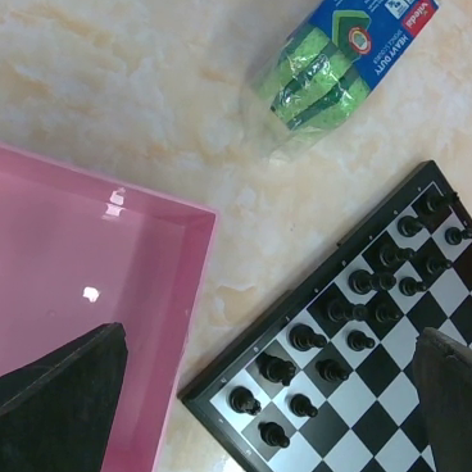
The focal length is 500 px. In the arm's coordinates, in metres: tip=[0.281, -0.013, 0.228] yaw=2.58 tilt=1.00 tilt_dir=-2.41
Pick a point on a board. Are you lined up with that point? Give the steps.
Board: at (398, 391)
Where the gripper would land if lowered vertically: (150, 326)
Gap right in the image ~ 0.194 m
Gap up in the image ~ -0.054 m
Image right, in the arm's axes = (cos(yaw), sin(yaw)) = (cos(2.58), sin(2.58)) = (-0.846, 0.533)
Image up, in the arm's axes = (-sin(yaw), cos(yaw)) = (-0.533, -0.846)
Move = gap right * image right + gap up * image up = 0.194 * (-0.846, 0.533) + (-0.054) * (-0.533, -0.846) = (-0.135, 0.149) m
Goal = tip + move = (0.281, -0.013) + (-0.135, 0.149) = (0.146, 0.136) m
Length of the move = sqrt((-0.135)**2 + 0.149**2) = 0.201 m
Lined up (within 0.02 m)? 0.201 >= 0.02, so no
